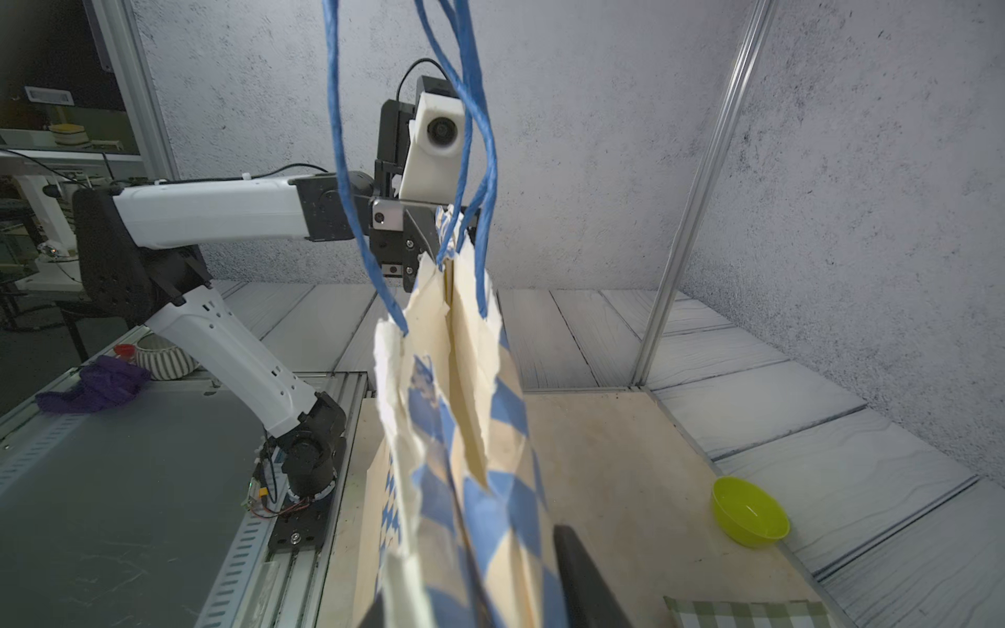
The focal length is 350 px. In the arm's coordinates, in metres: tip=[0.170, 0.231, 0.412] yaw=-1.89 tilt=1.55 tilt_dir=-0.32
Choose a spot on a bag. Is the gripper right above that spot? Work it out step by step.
Bag: at (462, 435)
Where the gripper would land: (499, 535)
Gap right in the picture ≈ -0.012 m
Gap up in the picture ≈ 0.014 m
Picture right, in the arm's axes = (cos(yaw), sin(yaw)) = (cos(-1.89), sin(-1.89)) = (-0.314, -0.949)
Picture up, in the arm's axes = (-sin(yaw), cos(yaw)) = (0.949, -0.314)
Move = gap right × picture right + gap up × picture up = -0.012 × (-0.314, -0.949) + 0.014 × (0.949, -0.314) = (0.017, 0.007) m
Goal = tip + move = (0.170, 0.231) + (0.017, 0.007) = (0.187, 0.238) m
Distance to move = √(0.017² + 0.007²) = 0.018 m
Lined up (within 0.02 m)? 0.018 < 0.02, so yes
